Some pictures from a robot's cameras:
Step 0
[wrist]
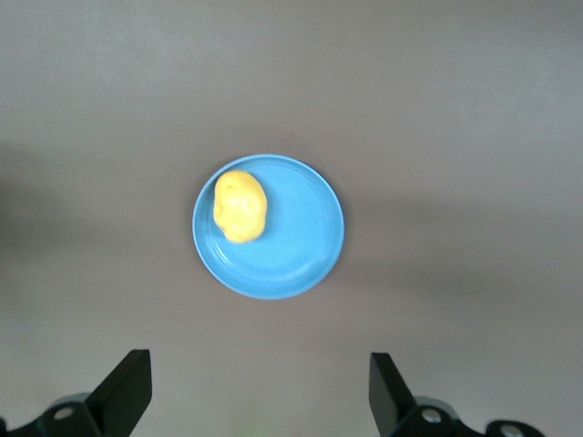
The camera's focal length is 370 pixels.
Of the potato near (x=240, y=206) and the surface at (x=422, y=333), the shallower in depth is the potato near (x=240, y=206).
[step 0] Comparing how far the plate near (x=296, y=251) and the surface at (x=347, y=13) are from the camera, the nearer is the surface at (x=347, y=13).
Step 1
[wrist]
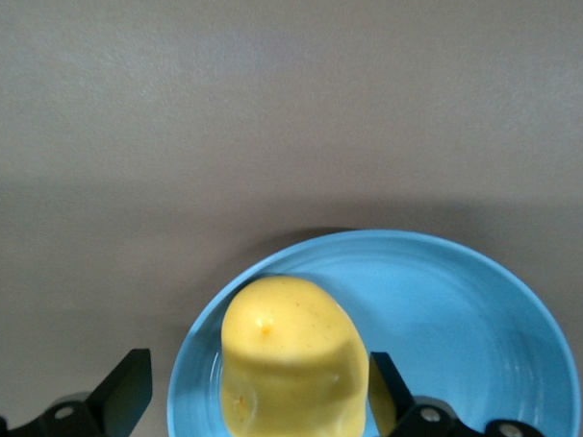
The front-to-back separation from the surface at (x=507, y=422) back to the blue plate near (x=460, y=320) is 0.091 meters.
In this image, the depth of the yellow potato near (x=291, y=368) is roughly 0.148 meters.
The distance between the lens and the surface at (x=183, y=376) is 0.184 meters.
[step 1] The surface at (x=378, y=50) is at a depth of 0.172 meters.
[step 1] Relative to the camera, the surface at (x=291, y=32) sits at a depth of 0.171 meters.
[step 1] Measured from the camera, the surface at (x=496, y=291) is 0.177 meters away.
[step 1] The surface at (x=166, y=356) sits 0.202 meters from the camera.
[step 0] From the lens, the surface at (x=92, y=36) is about 0.445 meters away.
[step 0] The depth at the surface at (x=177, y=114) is 0.471 meters.
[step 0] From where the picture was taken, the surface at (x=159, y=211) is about 0.507 meters away.
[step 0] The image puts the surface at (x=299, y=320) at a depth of 0.554 meters.
